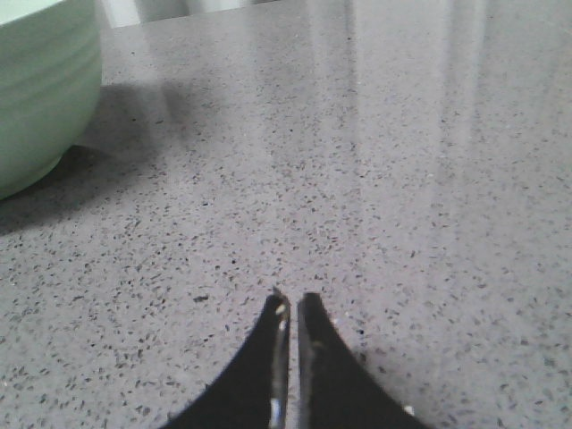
to point at the green bowl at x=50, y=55 how must the gripper move in left right and up down
Measure in meters.
=> Left 0.114 meters, then up 0.064 meters.
